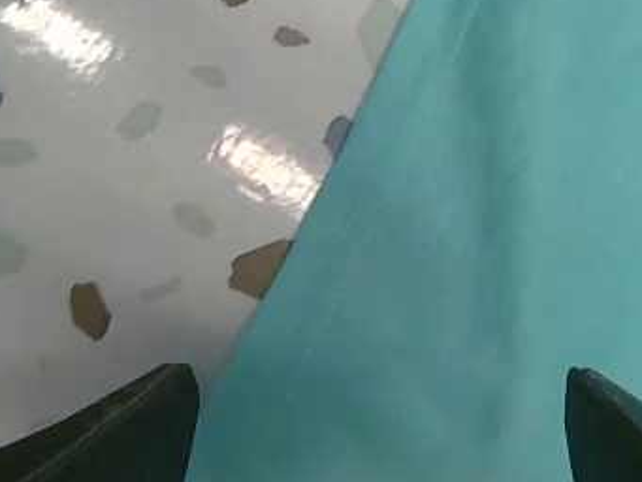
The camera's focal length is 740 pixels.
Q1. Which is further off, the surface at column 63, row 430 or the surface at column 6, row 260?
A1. The surface at column 6, row 260.

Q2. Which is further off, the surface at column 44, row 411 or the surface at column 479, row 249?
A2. The surface at column 479, row 249.

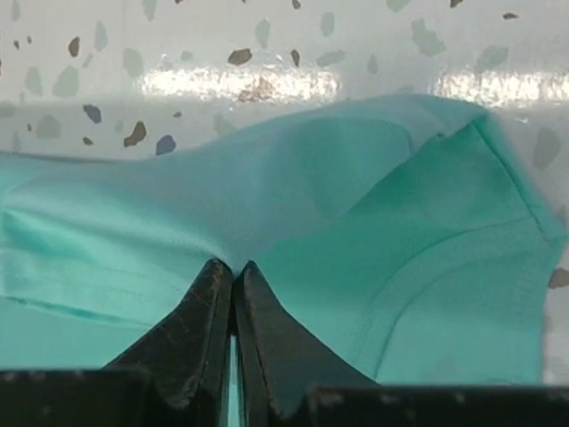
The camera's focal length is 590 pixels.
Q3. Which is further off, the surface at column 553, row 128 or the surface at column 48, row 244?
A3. The surface at column 48, row 244.

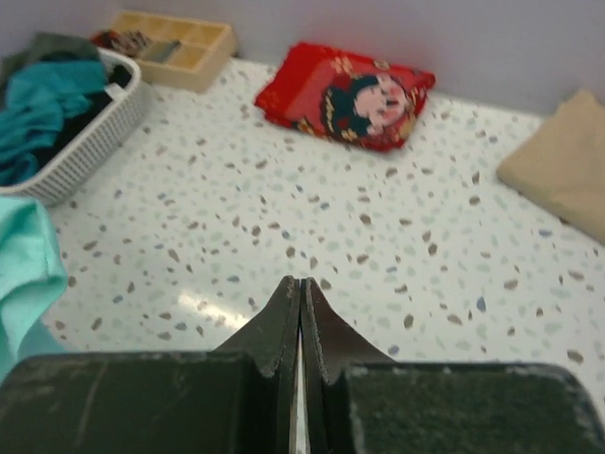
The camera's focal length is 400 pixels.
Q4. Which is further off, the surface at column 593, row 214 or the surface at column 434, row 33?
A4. The surface at column 434, row 33.

